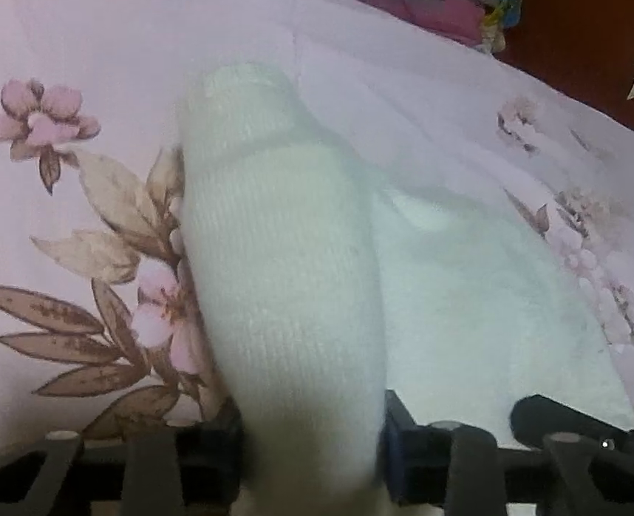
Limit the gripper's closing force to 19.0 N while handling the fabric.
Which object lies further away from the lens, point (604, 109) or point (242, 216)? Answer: point (604, 109)
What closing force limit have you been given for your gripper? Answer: 19.0 N
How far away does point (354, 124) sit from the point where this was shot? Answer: 33.4 centimetres
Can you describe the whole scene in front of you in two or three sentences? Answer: A pale, knitted piece of clothing lies on a light pink sheet printed with pink flowers and brown leaves. Part of the cloth rises between the dark gripper jaws at the bottom of the view. Something colourful and a dark reddish-brown surface are visible at the top right.
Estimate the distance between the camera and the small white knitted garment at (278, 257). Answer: 15.8 centimetres
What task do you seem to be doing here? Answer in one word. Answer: Folding
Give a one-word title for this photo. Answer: Laundry
